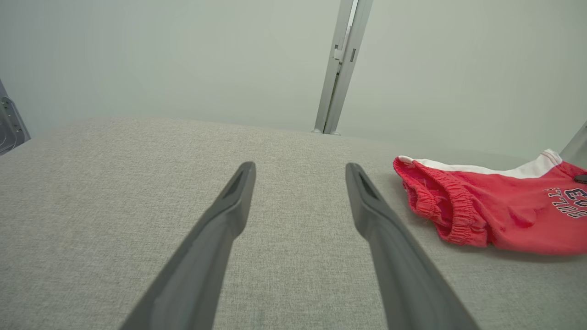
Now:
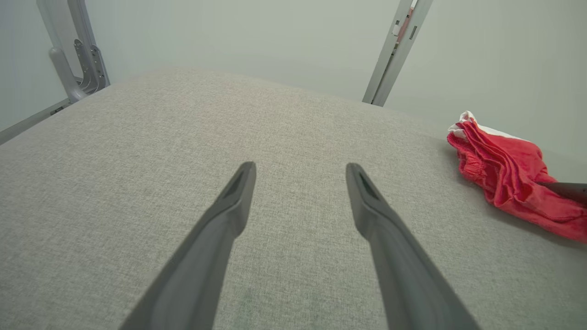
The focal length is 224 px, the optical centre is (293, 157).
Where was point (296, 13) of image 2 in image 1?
[232, 45]
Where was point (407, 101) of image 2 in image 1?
[358, 120]
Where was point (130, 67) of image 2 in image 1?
[52, 116]
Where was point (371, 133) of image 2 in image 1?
[318, 175]
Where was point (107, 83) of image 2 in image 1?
[27, 138]
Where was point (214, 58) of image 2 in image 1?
[149, 98]
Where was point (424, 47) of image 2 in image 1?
[364, 68]
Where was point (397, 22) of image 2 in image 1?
[336, 46]
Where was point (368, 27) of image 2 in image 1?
[308, 54]
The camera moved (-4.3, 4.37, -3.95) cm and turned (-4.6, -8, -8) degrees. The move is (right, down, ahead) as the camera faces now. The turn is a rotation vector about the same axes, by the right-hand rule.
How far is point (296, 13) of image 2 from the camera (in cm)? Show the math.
Match in image 1: (232, 45)
Lens distortion: small
Without the rotation = (232, 45) rotated by (4.6, 8, 8) degrees = (280, 19)
Disparity in x = 280 − 296 = -16 px
Pixels from centre = 280 − 293 = -13 px
Depth = (focal length × move right − pixels from centre × move ahead) ÷ disparity = (224 × (-4.3) − (-13) × (-3.95)) ÷ (-16) = (-963.2 − 51.35) ÷ (-16) = -1014.55 ÷ (-16) = 63.4 cm
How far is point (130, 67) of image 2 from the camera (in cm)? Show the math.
Match in image 1: (52, 116)
Lens distortion: too large to triangulate
Estimated depth ≈ 81.2 cm
